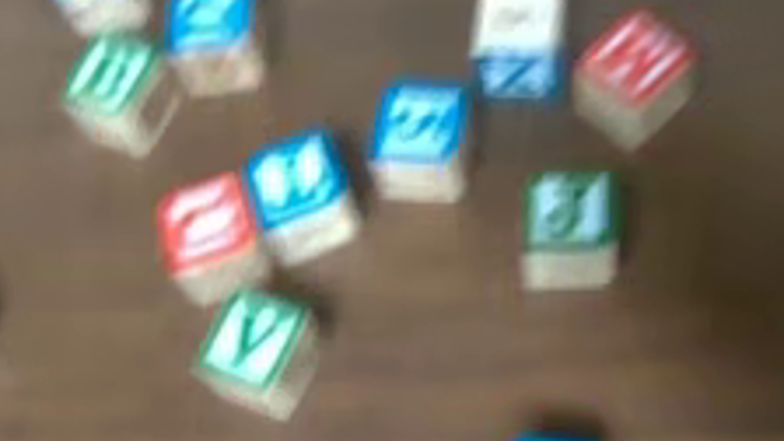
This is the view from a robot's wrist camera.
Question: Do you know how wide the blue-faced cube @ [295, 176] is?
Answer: about 3.5 centimeters

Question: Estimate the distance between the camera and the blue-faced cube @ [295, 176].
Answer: about 40.7 centimeters

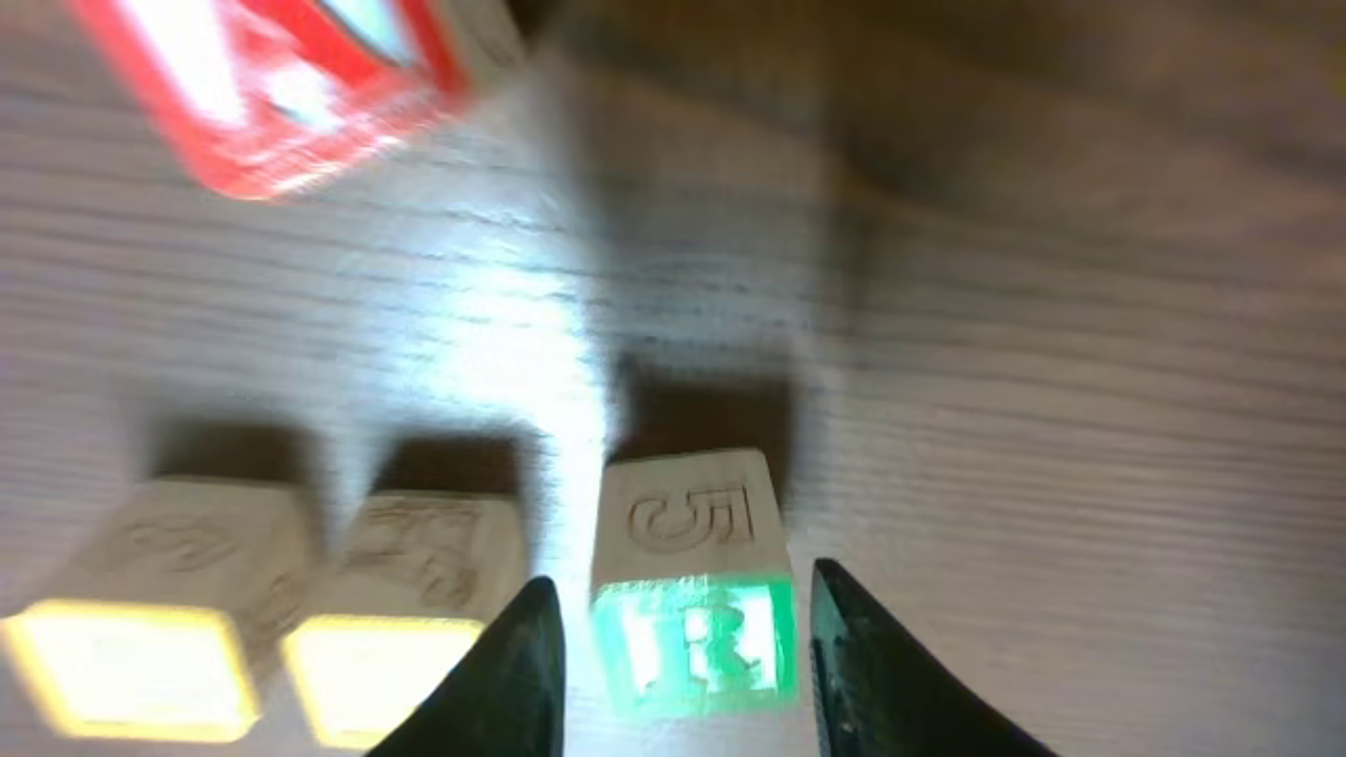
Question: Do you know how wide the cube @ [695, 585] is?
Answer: about 2.8 centimeters

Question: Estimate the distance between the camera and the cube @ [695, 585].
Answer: about 9.5 centimeters

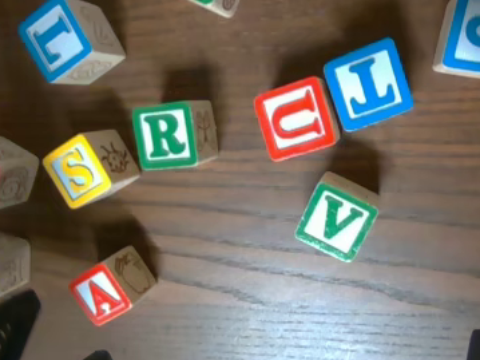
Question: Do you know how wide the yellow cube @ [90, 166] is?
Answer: about 4.0 centimeters

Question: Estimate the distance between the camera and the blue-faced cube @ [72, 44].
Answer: about 20.2 centimeters

